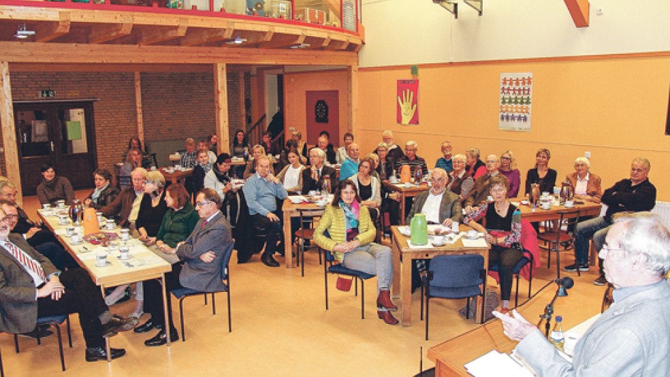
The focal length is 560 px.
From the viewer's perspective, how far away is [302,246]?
693 cm

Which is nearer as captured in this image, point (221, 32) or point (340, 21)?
point (221, 32)

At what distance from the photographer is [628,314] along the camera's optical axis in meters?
2.01

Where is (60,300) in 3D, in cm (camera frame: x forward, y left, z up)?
(464, 228, -93)

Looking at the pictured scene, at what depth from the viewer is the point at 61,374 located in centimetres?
472

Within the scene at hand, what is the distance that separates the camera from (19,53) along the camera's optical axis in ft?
27.4

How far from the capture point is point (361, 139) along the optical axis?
1320 cm

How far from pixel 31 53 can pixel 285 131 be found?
7873mm

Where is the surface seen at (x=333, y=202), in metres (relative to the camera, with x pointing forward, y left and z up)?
(5.93, 0.01, -0.15)

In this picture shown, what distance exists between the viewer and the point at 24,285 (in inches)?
177

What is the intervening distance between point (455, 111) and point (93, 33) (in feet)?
21.1

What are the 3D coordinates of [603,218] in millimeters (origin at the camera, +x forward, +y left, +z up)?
(6863, -3306, -373)

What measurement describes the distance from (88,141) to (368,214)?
10.4 metres

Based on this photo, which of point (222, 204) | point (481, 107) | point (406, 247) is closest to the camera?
point (406, 247)

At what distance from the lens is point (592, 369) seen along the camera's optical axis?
1.99 m

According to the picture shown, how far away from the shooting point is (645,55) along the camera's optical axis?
25.5 ft

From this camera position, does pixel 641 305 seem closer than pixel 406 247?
Yes

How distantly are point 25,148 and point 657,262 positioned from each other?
548 inches

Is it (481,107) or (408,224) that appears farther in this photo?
(481,107)

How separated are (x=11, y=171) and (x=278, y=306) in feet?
16.6

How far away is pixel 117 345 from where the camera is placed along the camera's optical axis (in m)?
5.24

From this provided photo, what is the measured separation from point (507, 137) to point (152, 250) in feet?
21.5

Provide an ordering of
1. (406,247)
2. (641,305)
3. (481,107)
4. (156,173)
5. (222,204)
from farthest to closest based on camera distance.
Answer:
1. (481,107)
2. (222,204)
3. (156,173)
4. (406,247)
5. (641,305)
